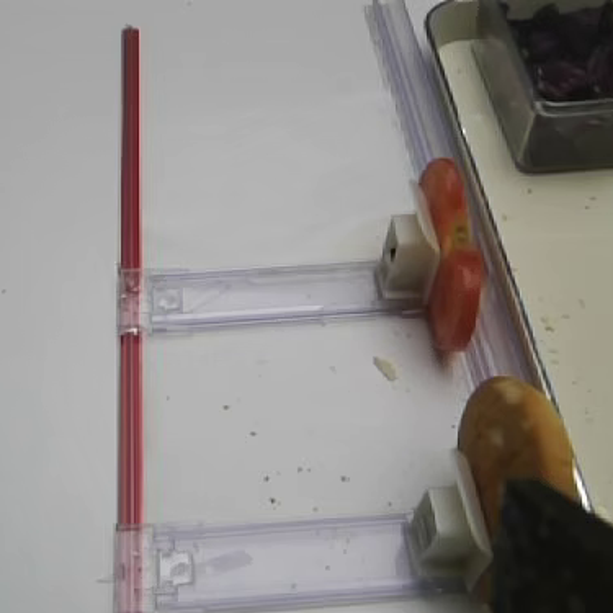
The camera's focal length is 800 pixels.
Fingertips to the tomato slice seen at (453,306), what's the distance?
25.4 centimetres in a straight line.
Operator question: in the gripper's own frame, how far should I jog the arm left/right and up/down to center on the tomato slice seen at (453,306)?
The gripper should go 10.3 centimetres right and 3.8 centimetres down.
